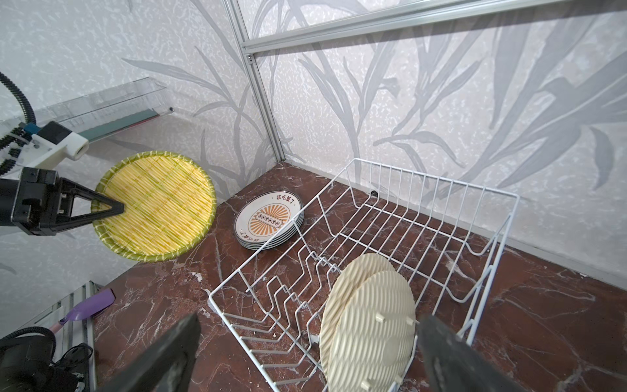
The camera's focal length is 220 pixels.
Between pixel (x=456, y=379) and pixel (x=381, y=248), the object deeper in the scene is pixel (x=381, y=248).
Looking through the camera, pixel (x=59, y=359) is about 477 mm away.
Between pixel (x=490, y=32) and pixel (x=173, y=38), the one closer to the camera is pixel (x=490, y=32).
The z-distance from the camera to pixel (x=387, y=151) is 579 mm.
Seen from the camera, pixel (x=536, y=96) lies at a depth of 338 mm.
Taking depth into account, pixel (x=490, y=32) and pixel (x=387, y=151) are 281 mm apart.
